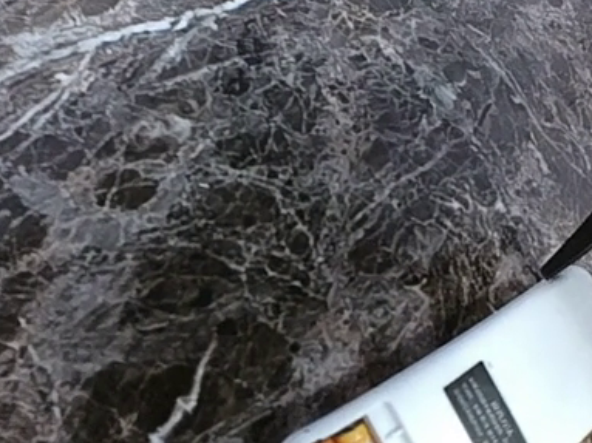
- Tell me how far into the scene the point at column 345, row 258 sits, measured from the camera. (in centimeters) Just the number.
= 17.0
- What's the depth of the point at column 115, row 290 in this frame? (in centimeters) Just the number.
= 14.7
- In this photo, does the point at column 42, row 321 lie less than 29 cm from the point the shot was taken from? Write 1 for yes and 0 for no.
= 1
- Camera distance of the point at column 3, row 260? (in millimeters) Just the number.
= 142
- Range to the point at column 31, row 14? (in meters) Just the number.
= 0.177
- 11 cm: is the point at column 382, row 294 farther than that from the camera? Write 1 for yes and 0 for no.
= 1
